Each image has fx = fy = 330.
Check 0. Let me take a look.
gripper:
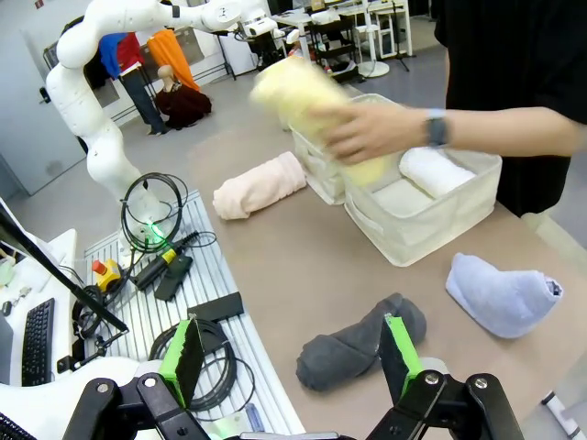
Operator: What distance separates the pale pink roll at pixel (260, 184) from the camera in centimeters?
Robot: Its depth is about 76.6 cm.
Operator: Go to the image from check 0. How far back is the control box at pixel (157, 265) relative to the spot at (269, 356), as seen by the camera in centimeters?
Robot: That's about 37.8 cm.
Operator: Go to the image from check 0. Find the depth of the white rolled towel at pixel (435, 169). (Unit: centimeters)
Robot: 68.3 cm from the camera.
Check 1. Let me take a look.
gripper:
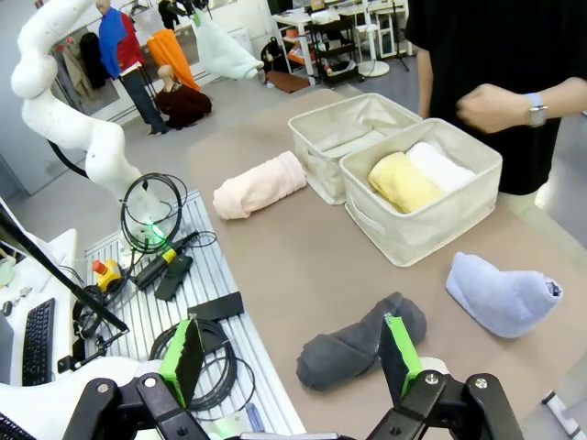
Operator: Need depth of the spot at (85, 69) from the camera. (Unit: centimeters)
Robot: The camera is 316.3 cm from the spot at (85, 69).
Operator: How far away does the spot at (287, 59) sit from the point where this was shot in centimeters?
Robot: 345.5 cm.
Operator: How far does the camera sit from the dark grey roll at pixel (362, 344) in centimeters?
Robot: Close to 46.0 cm.
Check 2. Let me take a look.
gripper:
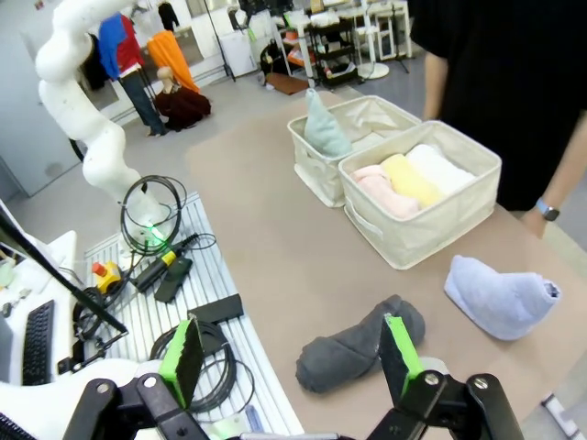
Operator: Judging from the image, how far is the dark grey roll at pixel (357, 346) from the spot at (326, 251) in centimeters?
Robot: My estimate is 26.2 cm.
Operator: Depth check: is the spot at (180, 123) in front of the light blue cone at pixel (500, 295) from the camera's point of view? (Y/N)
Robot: N
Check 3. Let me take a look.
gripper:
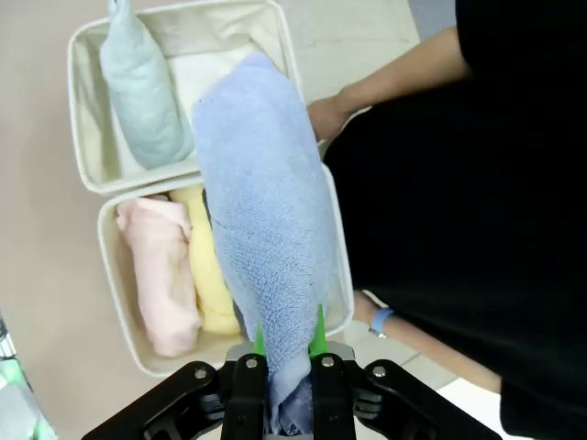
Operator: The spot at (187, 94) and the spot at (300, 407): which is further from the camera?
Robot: The spot at (187, 94) sits farther back.
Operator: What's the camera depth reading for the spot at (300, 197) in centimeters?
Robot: The camera is 15.0 cm from the spot at (300, 197).
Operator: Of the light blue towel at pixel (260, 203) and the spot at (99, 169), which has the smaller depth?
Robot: The light blue towel at pixel (260, 203) is in front.
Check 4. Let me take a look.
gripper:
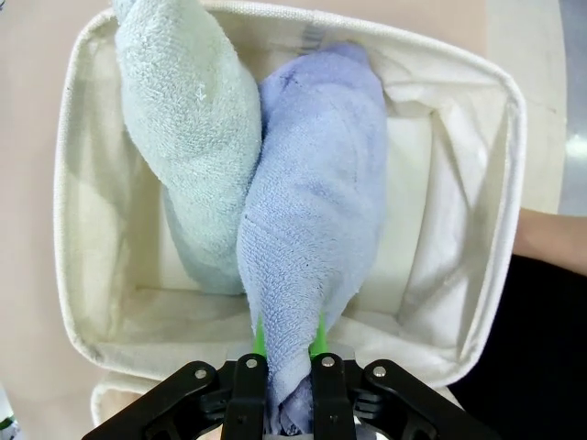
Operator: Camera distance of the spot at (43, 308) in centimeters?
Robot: It's 30.6 cm away.
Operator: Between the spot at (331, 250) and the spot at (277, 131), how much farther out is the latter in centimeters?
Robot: I'd say 2.2 cm.
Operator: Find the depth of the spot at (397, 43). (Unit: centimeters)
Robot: The depth is 16.5 cm.
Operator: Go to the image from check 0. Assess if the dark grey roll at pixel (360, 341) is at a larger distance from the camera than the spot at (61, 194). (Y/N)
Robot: N
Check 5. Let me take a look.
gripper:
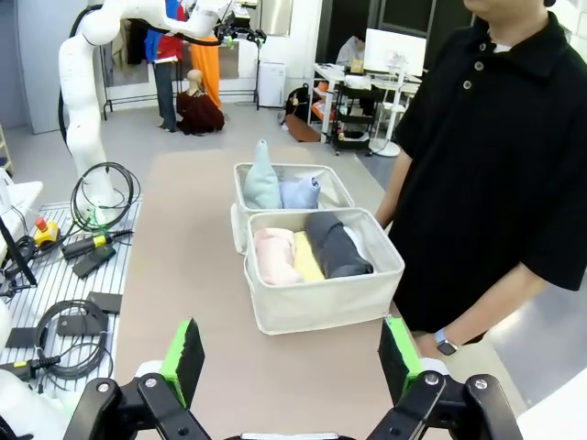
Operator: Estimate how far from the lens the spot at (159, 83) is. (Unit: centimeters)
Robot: Looks like 327.6 cm.
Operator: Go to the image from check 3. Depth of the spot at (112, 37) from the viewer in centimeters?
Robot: Looks like 27.6 cm.
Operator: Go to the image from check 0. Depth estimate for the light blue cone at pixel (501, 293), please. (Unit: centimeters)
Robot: It's roughly 41.1 cm from the lens.
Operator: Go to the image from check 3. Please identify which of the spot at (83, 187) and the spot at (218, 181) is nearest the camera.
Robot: The spot at (218, 181) is nearer.
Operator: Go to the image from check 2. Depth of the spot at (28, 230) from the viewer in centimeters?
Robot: 286.4 cm from the camera.
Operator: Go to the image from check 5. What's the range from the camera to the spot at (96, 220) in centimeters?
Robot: It's about 100.3 cm away.
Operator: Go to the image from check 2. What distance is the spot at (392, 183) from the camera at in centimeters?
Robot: Somewhere near 68.0 cm.
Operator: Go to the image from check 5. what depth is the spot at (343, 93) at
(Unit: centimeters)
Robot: It's roughly 307.8 cm from the lens.
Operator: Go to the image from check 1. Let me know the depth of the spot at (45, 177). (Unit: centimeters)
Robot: Roughly 351.4 cm from the viewpoint.
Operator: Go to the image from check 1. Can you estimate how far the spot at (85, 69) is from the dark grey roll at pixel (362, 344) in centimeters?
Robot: Straight line: 431.7 cm.
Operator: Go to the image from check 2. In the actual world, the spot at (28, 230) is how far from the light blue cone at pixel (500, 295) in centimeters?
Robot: 408.1 cm or so.
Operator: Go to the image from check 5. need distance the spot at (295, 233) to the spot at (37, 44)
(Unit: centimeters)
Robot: Estimated: 452.1 cm.
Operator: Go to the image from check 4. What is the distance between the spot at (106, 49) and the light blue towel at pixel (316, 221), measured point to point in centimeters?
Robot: Approximately 16.1 cm.
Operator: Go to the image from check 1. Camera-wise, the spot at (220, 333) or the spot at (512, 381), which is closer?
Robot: The spot at (512, 381) sits closer.
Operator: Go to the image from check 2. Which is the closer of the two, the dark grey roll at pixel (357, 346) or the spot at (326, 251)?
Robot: Closer: the dark grey roll at pixel (357, 346)
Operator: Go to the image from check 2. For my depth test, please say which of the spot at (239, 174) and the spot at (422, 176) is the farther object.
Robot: Farther: the spot at (239, 174)
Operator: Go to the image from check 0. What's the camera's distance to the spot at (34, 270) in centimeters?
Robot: I'd estimate 100.0 cm.
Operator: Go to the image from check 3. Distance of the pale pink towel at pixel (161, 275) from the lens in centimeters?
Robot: Looks like 38.2 cm.
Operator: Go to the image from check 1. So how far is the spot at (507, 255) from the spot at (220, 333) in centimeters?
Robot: That's roughly 66.0 cm.
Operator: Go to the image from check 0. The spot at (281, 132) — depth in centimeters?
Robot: The depth is 104.9 cm.
